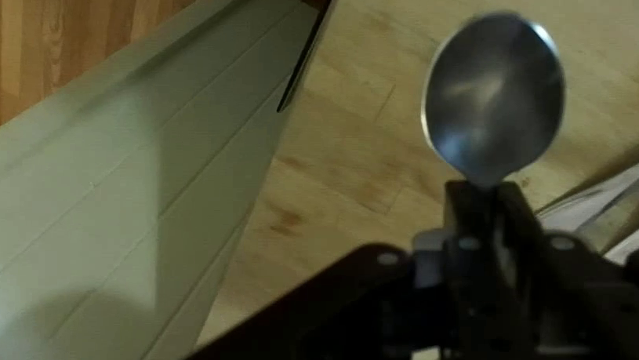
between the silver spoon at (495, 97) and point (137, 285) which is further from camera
Point (137, 285)
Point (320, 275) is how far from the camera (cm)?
11.7 cm
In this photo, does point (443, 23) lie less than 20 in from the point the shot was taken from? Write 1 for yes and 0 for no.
1
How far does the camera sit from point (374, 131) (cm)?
26.3 cm
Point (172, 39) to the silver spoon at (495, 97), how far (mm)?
825 mm
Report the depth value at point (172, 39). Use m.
0.905 m
